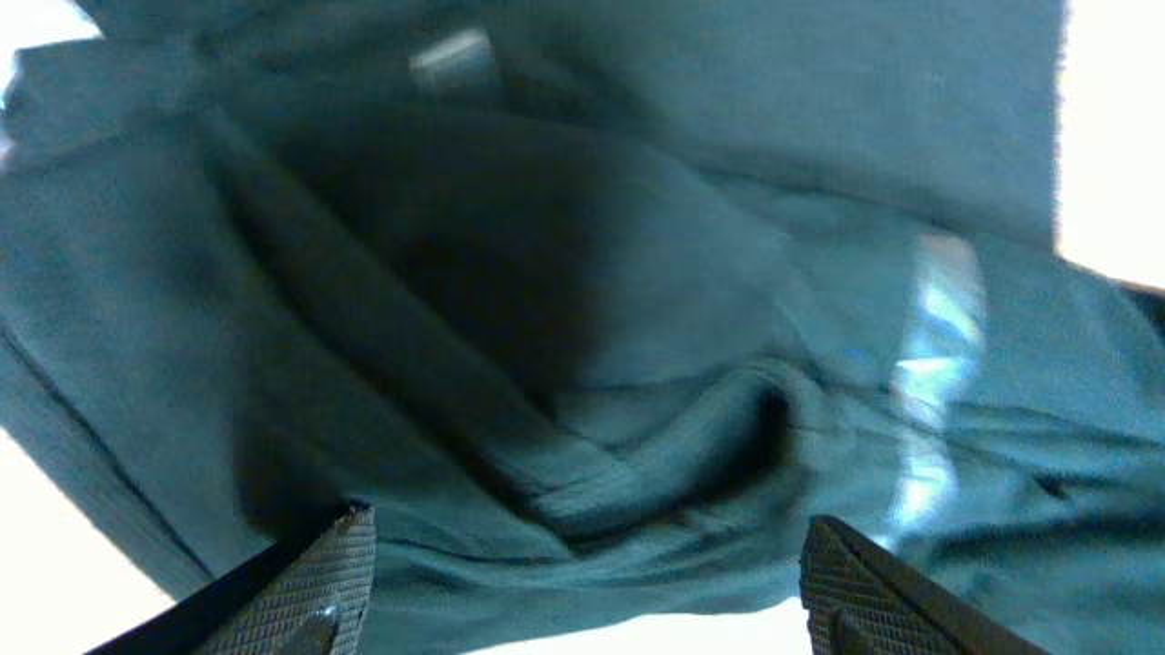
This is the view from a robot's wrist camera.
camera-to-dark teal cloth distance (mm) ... 119
